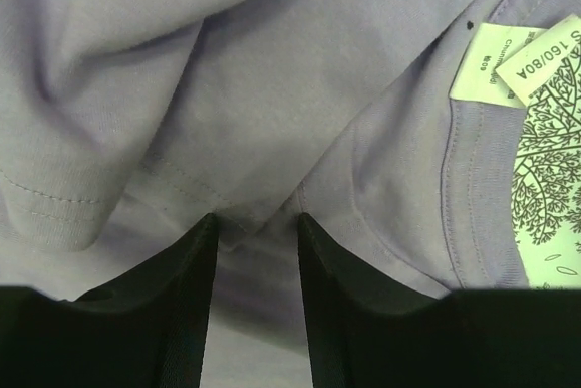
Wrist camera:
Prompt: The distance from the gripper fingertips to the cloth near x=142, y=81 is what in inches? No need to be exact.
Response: about 3 inches

